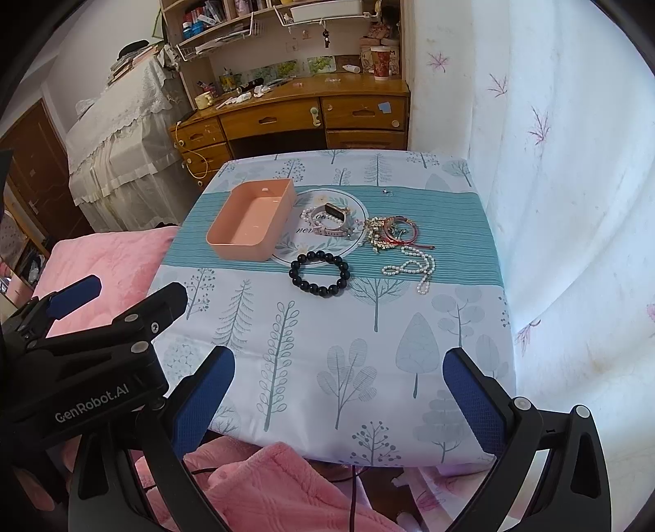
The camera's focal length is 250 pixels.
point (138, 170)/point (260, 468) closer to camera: Point (260, 468)
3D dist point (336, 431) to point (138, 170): 167.4 cm
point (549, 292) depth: 22.2 cm
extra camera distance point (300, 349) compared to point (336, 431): 6.4 cm
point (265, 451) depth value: 18.6 cm
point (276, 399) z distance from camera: 30.0 cm
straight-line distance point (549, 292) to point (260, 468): 36.1 cm
